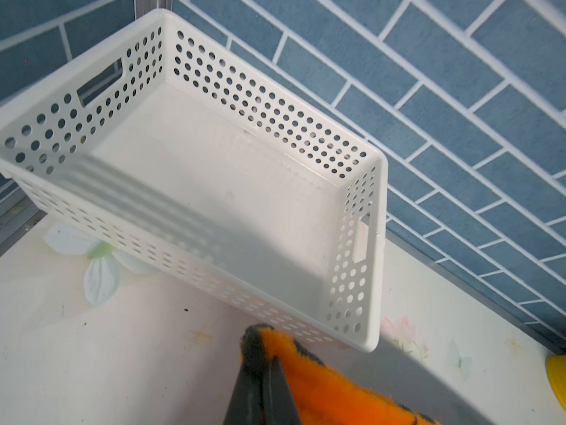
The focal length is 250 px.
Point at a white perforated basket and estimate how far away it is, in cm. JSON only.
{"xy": [197, 168], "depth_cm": 31.2}
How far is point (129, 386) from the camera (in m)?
0.20
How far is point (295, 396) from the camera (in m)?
0.10
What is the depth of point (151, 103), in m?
0.33
